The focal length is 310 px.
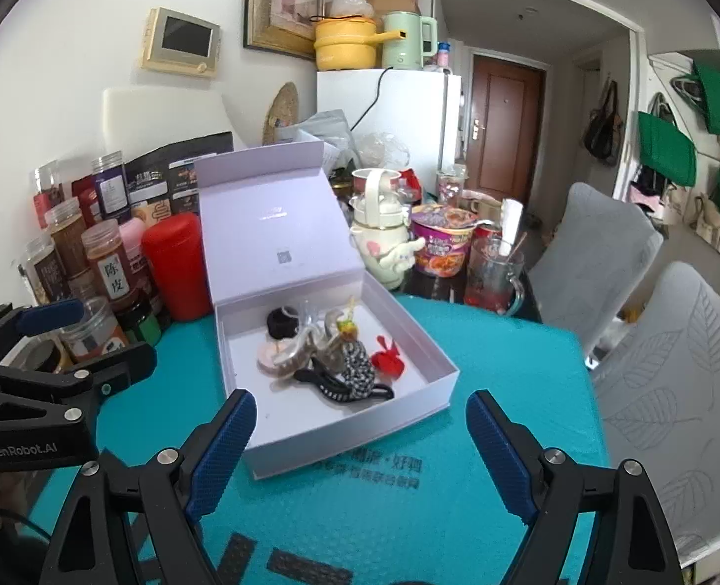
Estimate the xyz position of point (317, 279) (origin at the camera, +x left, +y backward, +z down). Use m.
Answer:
(0.059, -0.419, -0.019)

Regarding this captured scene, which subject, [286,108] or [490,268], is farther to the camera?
[286,108]

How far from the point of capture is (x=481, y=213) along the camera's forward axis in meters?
0.768

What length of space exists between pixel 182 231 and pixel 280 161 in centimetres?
20.4

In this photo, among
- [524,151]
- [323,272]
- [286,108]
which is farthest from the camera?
[524,151]

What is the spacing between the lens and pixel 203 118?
56.6 centimetres

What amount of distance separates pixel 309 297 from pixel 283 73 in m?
0.878

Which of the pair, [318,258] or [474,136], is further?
[474,136]

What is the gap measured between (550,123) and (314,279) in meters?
3.677

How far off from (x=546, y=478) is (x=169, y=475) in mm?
103

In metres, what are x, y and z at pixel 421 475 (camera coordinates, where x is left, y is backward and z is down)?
(-0.058, -0.245, 0.171)

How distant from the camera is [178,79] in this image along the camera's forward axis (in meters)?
0.463

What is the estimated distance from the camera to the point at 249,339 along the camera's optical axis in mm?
395

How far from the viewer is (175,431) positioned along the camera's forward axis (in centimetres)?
26.8

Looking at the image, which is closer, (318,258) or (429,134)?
(318,258)

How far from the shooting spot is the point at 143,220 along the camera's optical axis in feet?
1.333

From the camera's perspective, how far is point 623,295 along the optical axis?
0.481 metres

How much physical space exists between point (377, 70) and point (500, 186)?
125.97 inches

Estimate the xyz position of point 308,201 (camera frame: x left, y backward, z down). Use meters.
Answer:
(0.083, -0.474, -0.148)

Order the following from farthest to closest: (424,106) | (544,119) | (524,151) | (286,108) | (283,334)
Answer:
1. (524,151)
2. (544,119)
3. (424,106)
4. (286,108)
5. (283,334)

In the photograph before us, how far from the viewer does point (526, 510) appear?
0.055 metres

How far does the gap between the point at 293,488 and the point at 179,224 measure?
368mm

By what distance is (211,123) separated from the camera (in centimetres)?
58.6
